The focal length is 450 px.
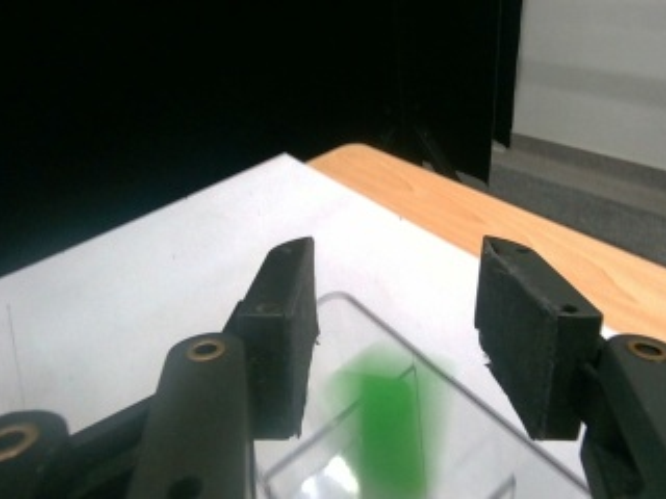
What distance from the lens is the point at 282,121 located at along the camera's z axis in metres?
0.979

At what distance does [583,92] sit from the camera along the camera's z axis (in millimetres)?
1500

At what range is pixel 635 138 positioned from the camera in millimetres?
1447

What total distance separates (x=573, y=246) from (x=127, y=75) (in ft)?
2.249

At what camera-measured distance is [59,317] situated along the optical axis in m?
0.358

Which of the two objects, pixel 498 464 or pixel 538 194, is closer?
pixel 498 464

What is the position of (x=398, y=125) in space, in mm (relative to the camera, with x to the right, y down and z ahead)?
(193, -363, 1317)

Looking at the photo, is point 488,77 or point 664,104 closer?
point 488,77

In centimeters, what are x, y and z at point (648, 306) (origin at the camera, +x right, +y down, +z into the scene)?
(21.4, 3.9, 29.5)

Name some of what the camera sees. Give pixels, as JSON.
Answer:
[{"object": "green tube", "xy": [390, 427]}]

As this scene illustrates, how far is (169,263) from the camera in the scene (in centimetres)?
39.3

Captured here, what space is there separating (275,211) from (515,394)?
36.5 centimetres

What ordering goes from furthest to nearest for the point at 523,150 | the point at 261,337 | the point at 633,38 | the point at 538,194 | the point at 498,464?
the point at 523,150, the point at 538,194, the point at 633,38, the point at 498,464, the point at 261,337

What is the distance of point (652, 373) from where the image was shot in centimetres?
6.0

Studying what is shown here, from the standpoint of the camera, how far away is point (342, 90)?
108.7cm

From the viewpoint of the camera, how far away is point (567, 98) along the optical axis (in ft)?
5.087

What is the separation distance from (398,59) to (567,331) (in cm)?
125.3

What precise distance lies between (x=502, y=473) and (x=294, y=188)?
32.7cm
